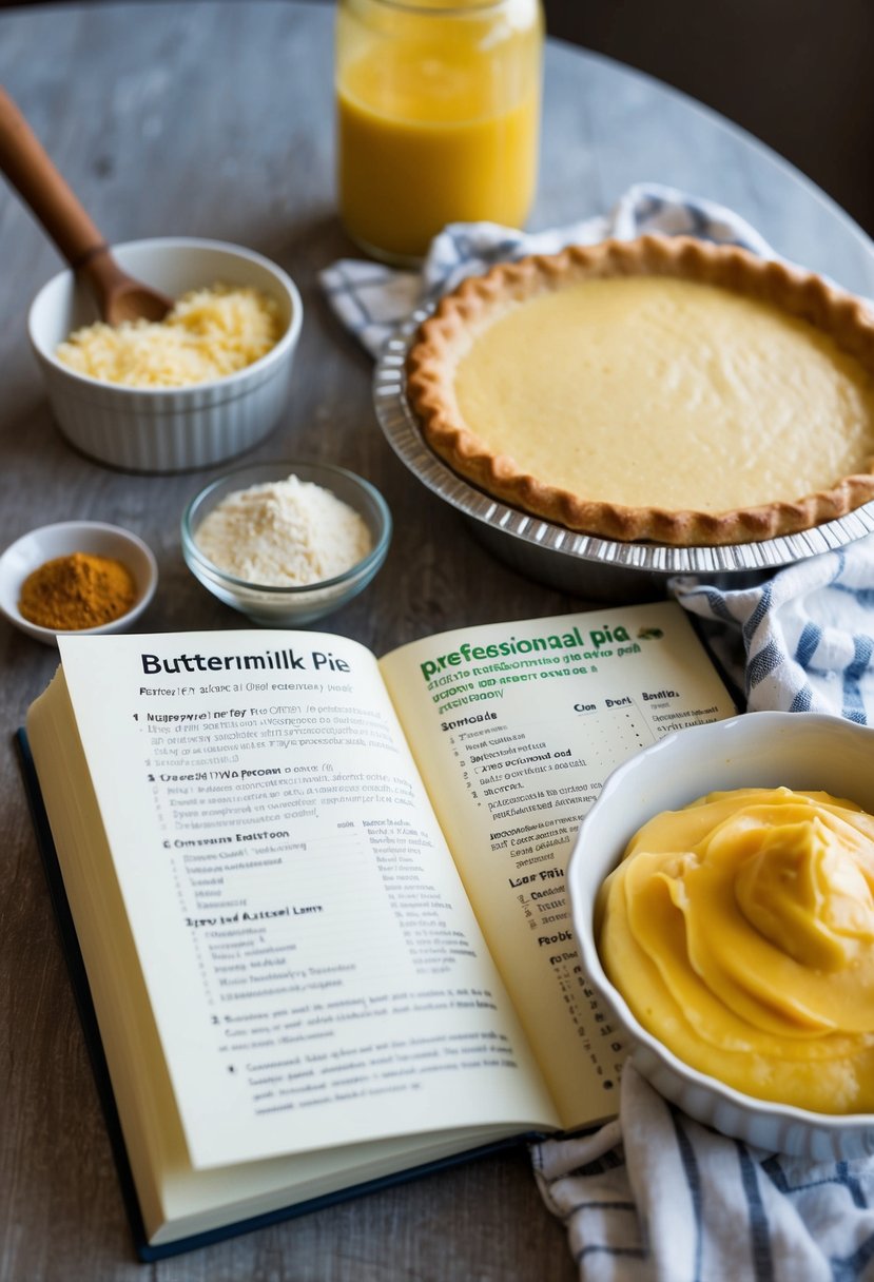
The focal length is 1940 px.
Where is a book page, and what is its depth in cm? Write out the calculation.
Position in the image: (291, 896)
Edges: (160, 635), (406, 1134)
Size in the image = √((406 − 160)² + (1134 − 635)²) = 556 px
Actual size ≈ 20.4 cm
Depth = focal length × actual size / size in the image = 1940 × 20.4 / 556 = 71.2 cm
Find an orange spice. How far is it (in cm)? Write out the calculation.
Position in the image: (77, 593)
Edges: (18, 601), (135, 585)
Size in the image = √((135 − 18)² + (601 − 585)²) = 118 px
Actual size ≈ 5.0 cm
Depth = focal length × actual size / size in the image = 1940 × 5.0 / 118 = 82.2 cm
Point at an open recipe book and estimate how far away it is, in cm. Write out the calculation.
Position in the image: (340, 890)
Edges: (124, 1146), (663, 603)
Size in the image = √((663 − 124)² + (1146 − 603)²) = 765 px
Actual size ≈ 28.4 cm
Depth = focal length × actual size / size in the image = 1940 × 28.4 / 765 = 72.0 cm
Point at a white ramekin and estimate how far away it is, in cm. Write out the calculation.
Position in the image: (172, 409)
Edges: (52, 404), (300, 319)
Size in the image = √((300 − 52)² + (404 − 319)²) = 262 px
Actual size ≈ 12.3 cm
Depth = focal length × actual size / size in the image = 1940 × 12.3 / 262 = 91.1 cm
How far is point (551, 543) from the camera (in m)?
0.827
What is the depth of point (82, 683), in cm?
74.8
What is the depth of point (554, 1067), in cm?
69.7
